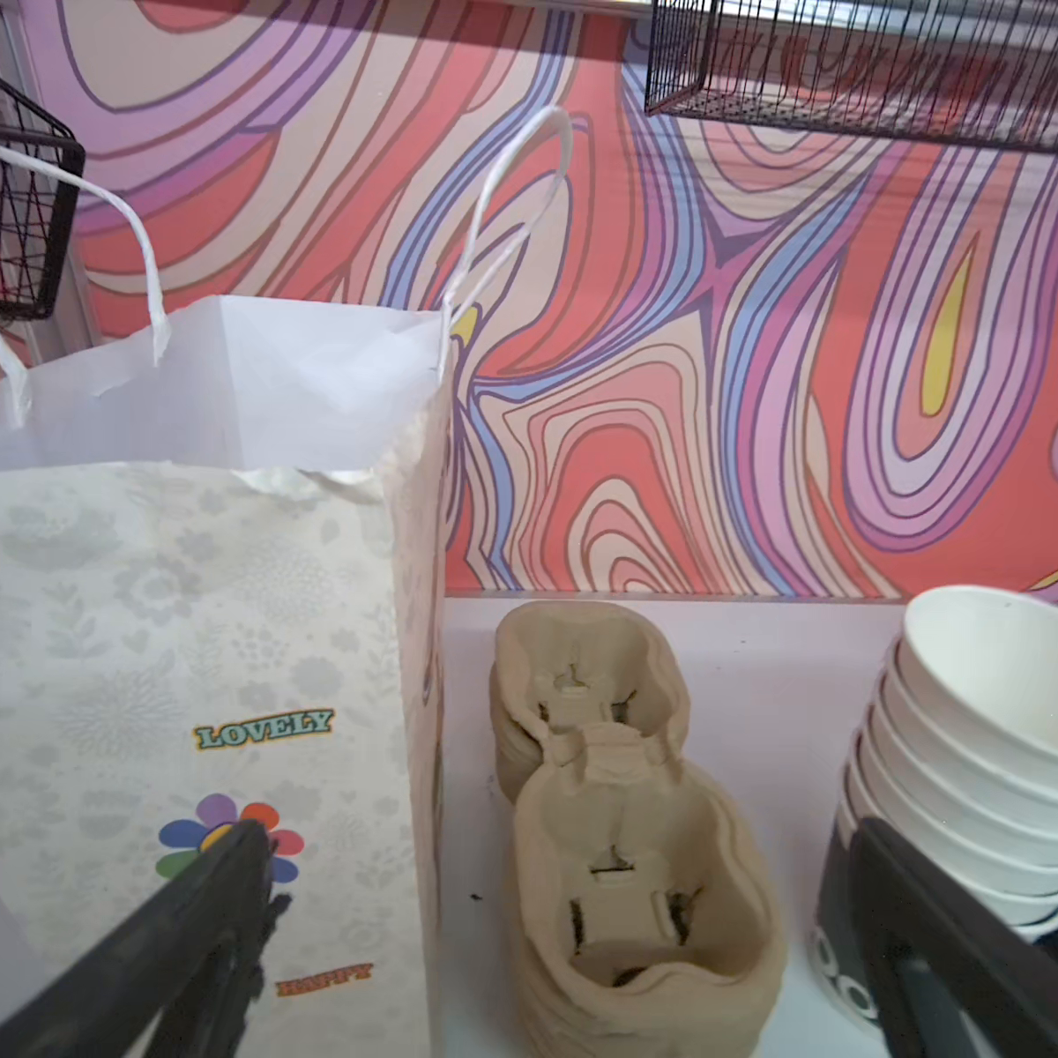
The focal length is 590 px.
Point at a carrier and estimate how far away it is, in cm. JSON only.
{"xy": [623, 824], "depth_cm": 28.3}
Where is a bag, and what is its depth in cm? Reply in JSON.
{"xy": [119, 642], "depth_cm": 13.2}
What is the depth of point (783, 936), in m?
0.225
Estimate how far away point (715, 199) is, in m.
0.483
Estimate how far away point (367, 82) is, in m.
0.431
